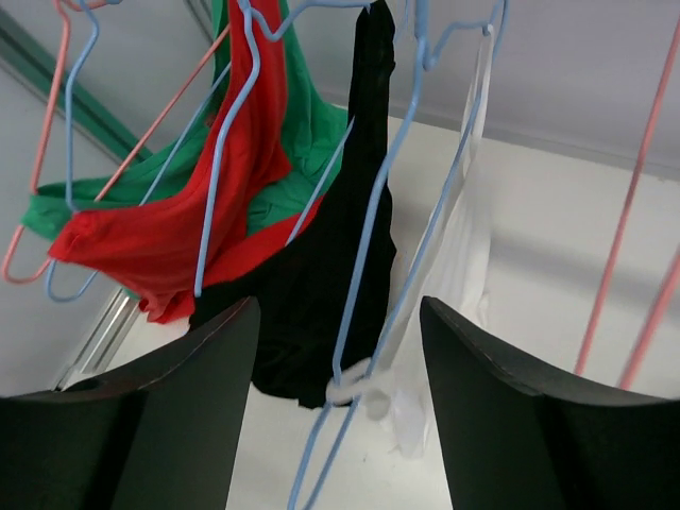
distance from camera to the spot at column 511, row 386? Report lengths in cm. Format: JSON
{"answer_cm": 7.3}
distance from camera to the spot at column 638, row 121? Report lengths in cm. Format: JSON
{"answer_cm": 54.8}
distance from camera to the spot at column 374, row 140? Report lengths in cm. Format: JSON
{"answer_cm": 37.4}
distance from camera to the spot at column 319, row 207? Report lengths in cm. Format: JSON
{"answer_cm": 33.2}
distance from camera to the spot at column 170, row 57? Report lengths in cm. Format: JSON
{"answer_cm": 68.5}
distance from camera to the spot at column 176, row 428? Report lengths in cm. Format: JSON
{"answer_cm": 8.0}
